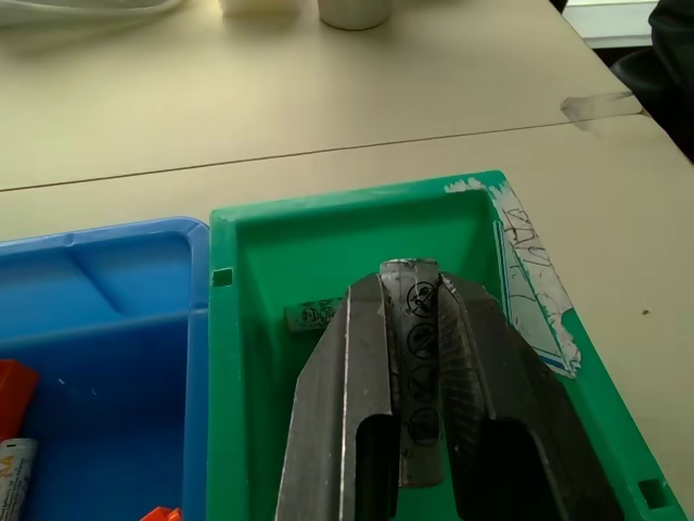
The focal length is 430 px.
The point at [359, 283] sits 3.6 inches from the camera.
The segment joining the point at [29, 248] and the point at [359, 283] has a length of 5.9 inches.
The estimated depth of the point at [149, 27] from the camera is 15.8 inches.
